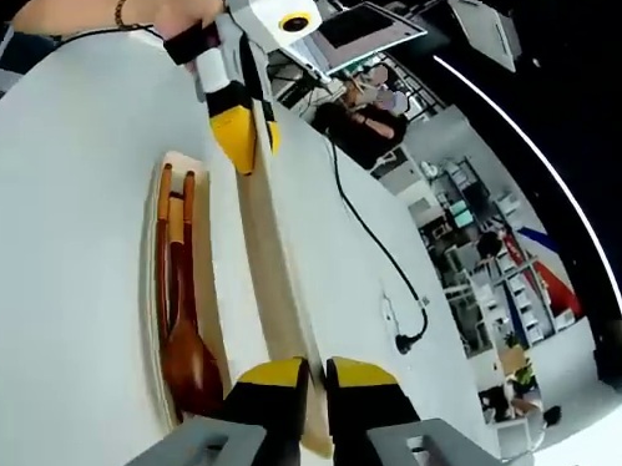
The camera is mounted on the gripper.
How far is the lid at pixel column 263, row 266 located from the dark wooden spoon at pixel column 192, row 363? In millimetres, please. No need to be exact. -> approx 76 mm
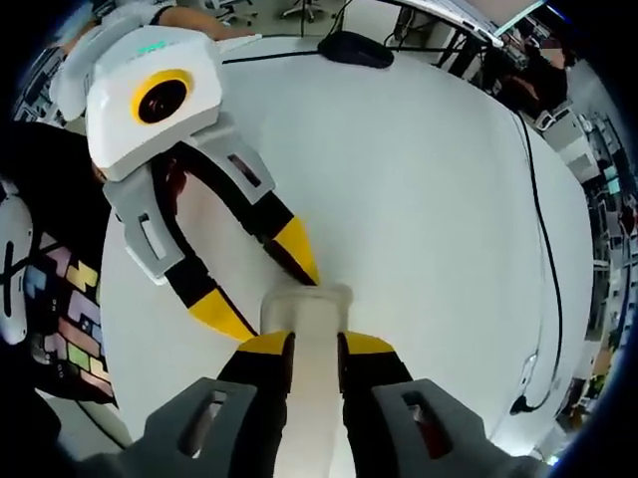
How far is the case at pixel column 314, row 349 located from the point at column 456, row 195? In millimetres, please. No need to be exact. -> approx 185 mm
